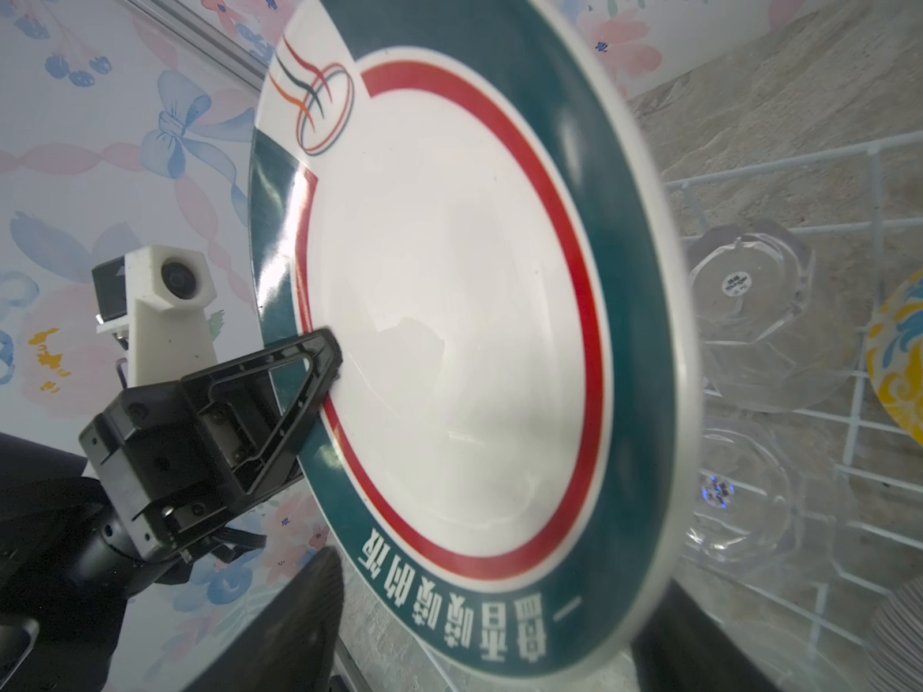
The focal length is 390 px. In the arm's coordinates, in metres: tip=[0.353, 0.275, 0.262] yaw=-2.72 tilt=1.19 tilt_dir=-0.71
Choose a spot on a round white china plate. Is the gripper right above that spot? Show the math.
Round white china plate: at (462, 229)
Spot straight below the gripper: (536, 570)
Gap right in the picture ≈ 0.017 m (measured parallel to the ground, though from here the point appears left of the landing spot)
Gap up in the picture ≈ 0.078 m
Picture right, in the arm's axes = (cos(yaw), sin(yaw)) = (cos(-2.72), sin(-2.72)) = (-0.912, -0.409)
Picture up, in the arm's axes = (-sin(yaw), cos(yaw)) = (0.409, -0.912)
Move = gap right × picture right + gap up × picture up = 0.017 × (-0.912, -0.409) + 0.078 × (0.409, -0.912) = (0.016, -0.078) m
Target = tip + move = (0.353, 0.275) + (0.016, -0.078) = (0.369, 0.197) m
Distance to move = √(0.016² + (-0.078)²) = 0.080 m
Lined up (within 0.02 m)? 0.080 ≥ 0.02, so no
